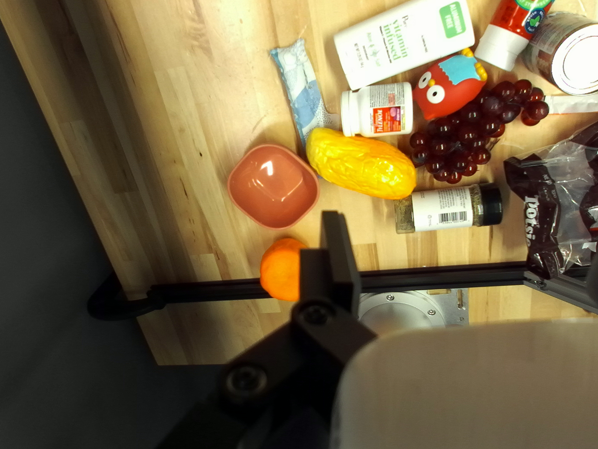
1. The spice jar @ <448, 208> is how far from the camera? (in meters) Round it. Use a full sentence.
The distance between the lens and the spice jar @ <448, 208> is 0.47 meters.
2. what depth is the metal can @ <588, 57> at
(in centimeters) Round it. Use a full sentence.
From where the picture was taken, the metal can @ <588, 57> is about 35 centimeters away.
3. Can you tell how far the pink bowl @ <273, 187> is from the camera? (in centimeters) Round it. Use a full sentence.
The pink bowl @ <273, 187> is at a depth of 52 centimeters.
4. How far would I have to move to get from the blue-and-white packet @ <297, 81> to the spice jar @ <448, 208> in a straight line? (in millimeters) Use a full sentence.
Measured in 3D, the distance from the blue-and-white packet @ <297, 81> to the spice jar @ <448, 208> is 201 millimeters.
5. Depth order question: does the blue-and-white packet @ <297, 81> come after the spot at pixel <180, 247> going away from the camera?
No
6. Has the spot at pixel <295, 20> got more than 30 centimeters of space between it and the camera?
Yes
